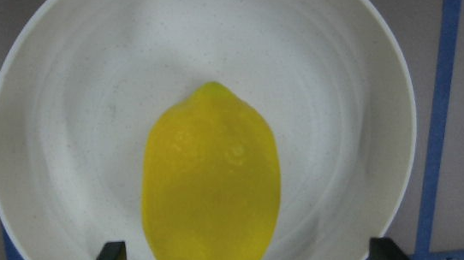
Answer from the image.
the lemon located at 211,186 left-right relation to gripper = Left
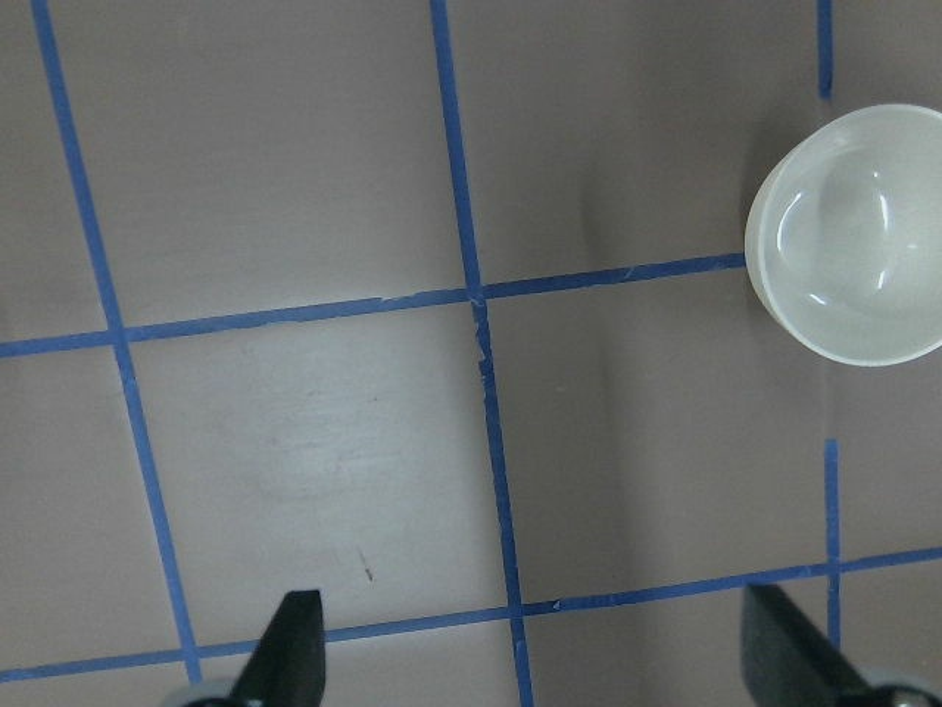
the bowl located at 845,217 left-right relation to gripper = Right
